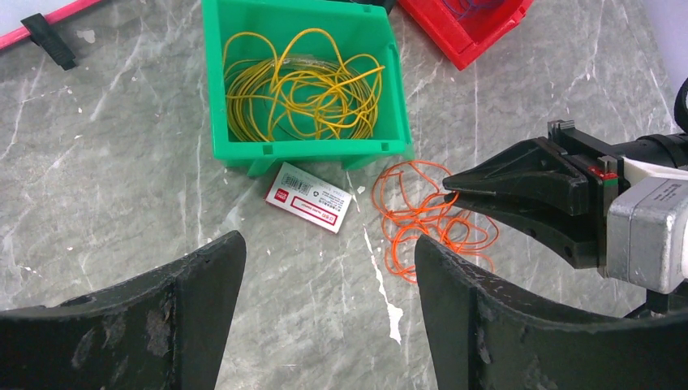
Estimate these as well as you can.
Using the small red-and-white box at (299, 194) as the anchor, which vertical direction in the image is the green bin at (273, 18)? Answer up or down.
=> Up.
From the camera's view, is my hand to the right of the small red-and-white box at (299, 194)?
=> Yes.
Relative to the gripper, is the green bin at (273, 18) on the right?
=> No.
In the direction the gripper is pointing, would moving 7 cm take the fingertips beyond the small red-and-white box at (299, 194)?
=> No.
